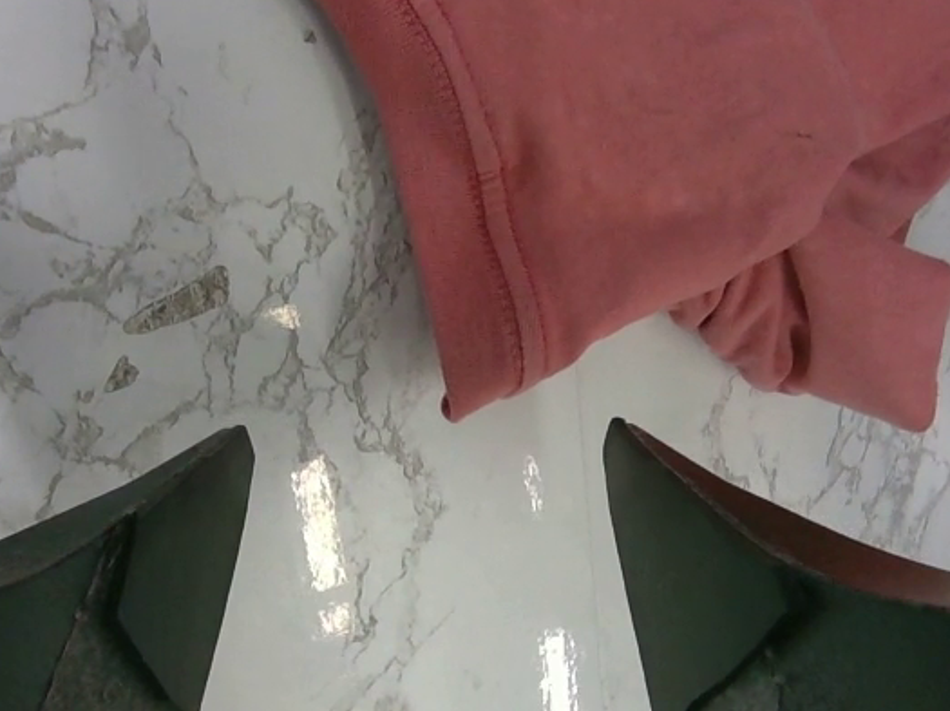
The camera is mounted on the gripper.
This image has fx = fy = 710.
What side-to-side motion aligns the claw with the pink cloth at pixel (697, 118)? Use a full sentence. Centering the tool tip on the pink cloth at pixel (697, 118) calls for a sideways translation of 6.7 cm to the right.
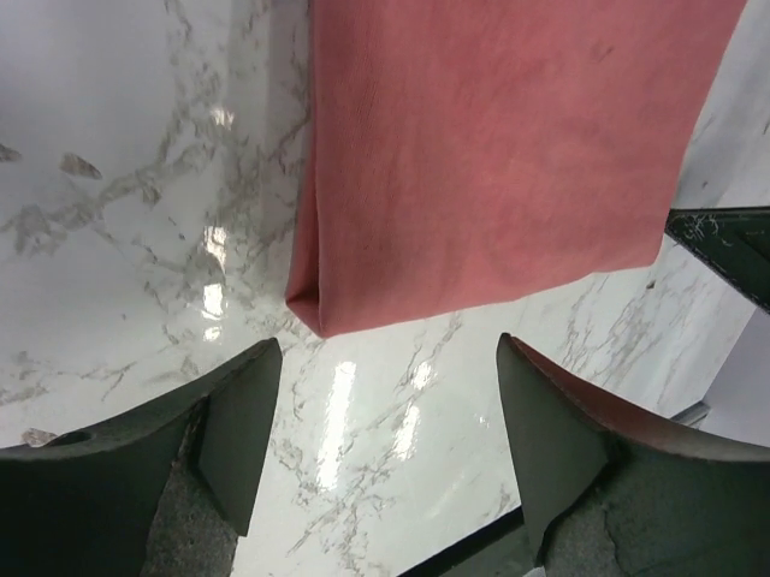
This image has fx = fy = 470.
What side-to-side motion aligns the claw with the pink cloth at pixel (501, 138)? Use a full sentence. Centering the tool tip on the pink cloth at pixel (501, 138) calls for a sideways translation of 4.3 cm to the right.
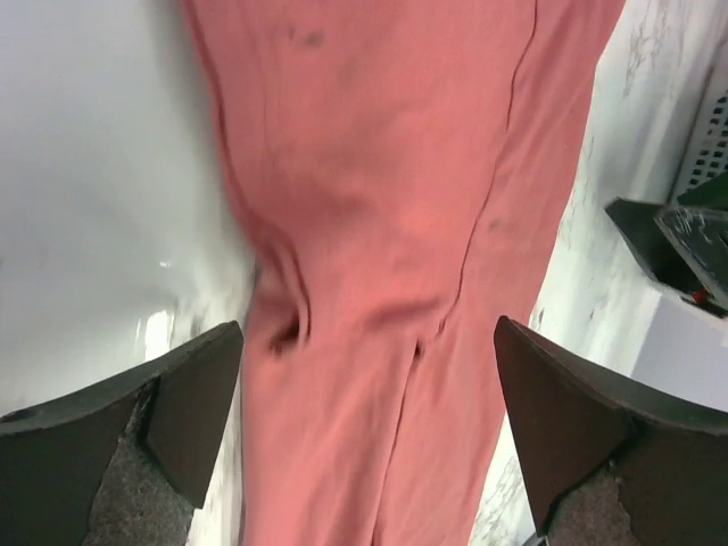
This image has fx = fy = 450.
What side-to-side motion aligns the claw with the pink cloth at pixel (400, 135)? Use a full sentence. Centering the tool tip on the pink cloth at pixel (400, 135) calls for a sideways translation of 1.5 cm to the right.
